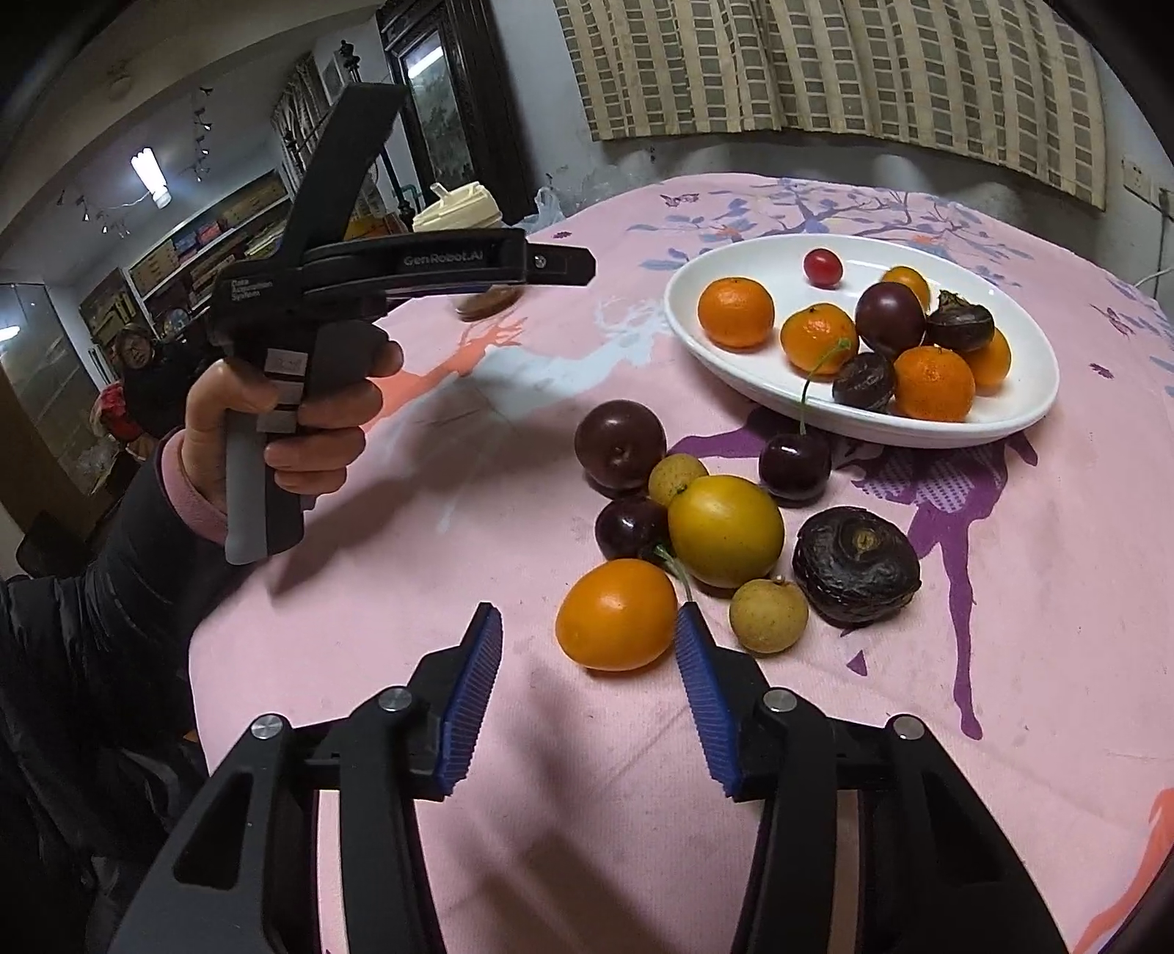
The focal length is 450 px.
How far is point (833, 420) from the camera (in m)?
0.162
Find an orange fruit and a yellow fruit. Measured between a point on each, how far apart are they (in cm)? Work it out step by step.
Orange fruit: pixel (617, 617), depth ≈ 12.5 cm
Yellow fruit: pixel (727, 531), depth ≈ 13.6 cm
Gap in the image plane ≈ 4.2 cm
Depth gap = 13.6 - 12.5 = 1.1 cm
Distance = sqrt(gap in the image plane^2 + depth gap^2) = sqrt(4.2^2 + 1.1^2) = 4.3 cm
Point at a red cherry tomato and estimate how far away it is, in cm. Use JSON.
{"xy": [825, 269], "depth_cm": 26.8}
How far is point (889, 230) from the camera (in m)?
0.356
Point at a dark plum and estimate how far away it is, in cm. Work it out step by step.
Pixel: (621, 442)
Edge pixels: (595, 482), (643, 405)
Apparent size = sqrt((643 - 595)^2 + (482 - 405)^2) = 91 px
Actual size ≈ 3.8 cm
Depth = focal length * actual size / apparent size = 450 * 3.8 / 91 = 18.8 cm
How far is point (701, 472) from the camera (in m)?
0.170
